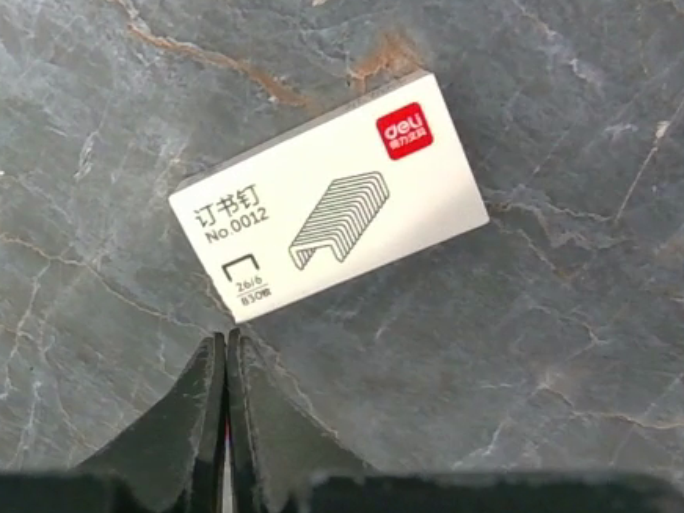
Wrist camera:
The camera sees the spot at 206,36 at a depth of 134 millimetres.
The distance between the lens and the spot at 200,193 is 129 millimetres.
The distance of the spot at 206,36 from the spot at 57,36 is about 30 millimetres.
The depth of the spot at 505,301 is 158 millimetres.
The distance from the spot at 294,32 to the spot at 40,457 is 123 millimetres.
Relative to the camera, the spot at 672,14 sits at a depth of 140 millimetres.
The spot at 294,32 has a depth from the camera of 135 millimetres.
